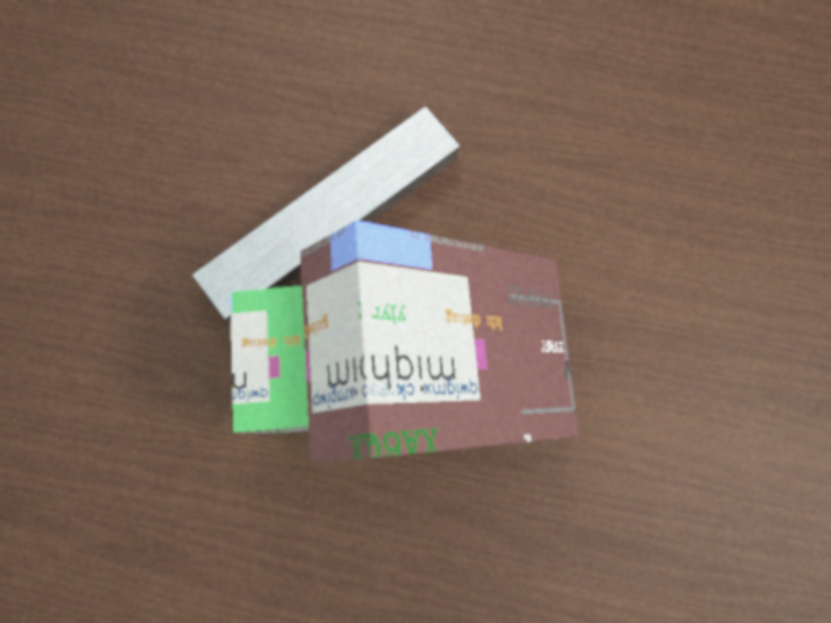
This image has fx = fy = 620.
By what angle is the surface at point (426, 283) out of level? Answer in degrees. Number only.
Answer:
40
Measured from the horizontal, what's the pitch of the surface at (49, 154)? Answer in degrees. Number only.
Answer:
0
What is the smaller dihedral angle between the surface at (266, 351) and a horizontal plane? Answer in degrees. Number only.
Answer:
0
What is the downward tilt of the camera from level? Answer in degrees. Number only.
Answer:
78
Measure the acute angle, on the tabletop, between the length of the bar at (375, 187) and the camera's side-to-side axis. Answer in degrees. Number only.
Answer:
38
